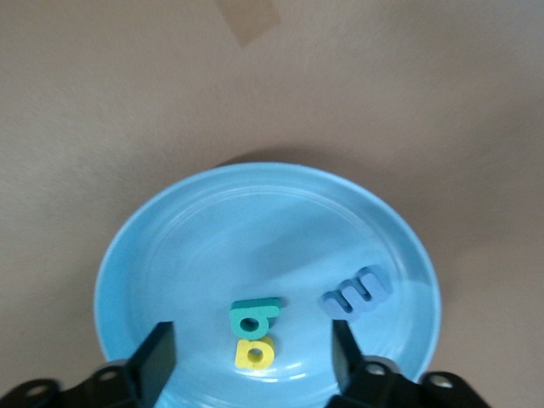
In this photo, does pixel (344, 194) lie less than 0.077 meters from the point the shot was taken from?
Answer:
No
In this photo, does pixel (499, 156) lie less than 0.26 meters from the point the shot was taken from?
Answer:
Yes
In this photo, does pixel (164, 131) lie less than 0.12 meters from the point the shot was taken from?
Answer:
No
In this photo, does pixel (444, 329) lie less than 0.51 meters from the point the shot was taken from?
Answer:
Yes
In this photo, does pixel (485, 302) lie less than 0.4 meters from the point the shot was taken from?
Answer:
Yes
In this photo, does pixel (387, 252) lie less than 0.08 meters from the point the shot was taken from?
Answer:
No
